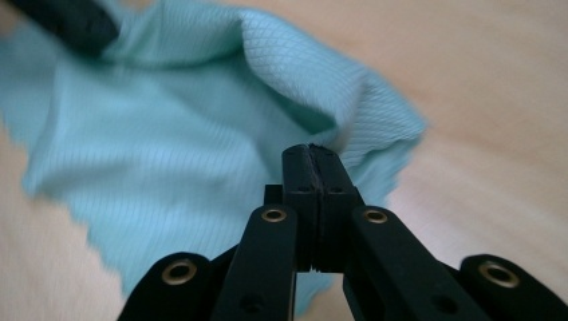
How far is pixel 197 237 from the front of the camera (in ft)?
0.346

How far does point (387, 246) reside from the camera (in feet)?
0.200

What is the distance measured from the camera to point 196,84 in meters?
0.144

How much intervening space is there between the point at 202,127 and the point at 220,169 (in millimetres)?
27

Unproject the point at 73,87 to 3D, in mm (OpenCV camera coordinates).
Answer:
(-91, -32, 125)

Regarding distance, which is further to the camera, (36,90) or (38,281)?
(36,90)

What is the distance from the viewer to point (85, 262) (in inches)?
4.70

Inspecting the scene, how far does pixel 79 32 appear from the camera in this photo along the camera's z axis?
5.45 inches

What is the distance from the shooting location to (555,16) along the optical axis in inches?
7.18

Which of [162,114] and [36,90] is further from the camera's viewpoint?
[36,90]

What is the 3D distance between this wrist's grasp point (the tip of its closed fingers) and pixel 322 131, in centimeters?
2.2

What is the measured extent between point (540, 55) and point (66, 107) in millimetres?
247

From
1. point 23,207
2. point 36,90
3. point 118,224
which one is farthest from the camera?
point 36,90

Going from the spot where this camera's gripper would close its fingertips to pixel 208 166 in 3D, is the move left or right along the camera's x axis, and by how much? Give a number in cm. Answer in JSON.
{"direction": "left", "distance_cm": 3.7}

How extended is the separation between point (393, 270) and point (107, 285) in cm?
11.4

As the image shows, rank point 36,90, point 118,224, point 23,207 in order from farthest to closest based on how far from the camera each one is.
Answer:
point 36,90
point 23,207
point 118,224

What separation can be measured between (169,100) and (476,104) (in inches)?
6.19

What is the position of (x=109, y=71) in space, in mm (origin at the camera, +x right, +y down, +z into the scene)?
(-84, -43, 140)

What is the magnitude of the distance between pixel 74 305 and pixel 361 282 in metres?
0.113

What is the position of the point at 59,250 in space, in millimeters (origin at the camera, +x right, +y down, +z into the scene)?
(-94, 38, 121)

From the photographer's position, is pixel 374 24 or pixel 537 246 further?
pixel 374 24

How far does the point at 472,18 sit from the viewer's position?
18.1 cm

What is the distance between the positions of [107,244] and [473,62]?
0.206 metres

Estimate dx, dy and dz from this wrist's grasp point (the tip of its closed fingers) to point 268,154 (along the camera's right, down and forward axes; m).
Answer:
(-0.015, -0.009, 0.007)

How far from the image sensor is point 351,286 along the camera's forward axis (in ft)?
0.241

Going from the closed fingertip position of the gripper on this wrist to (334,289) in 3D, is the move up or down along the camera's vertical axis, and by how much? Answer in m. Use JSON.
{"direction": "down", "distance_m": 0.045}

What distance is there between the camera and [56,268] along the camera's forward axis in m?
0.118
